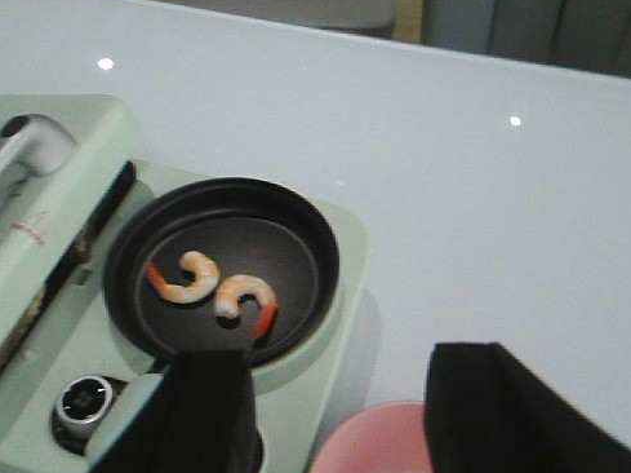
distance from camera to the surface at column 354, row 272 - 0.466 m.
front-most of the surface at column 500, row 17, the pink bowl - The pink bowl.
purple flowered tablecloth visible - False.
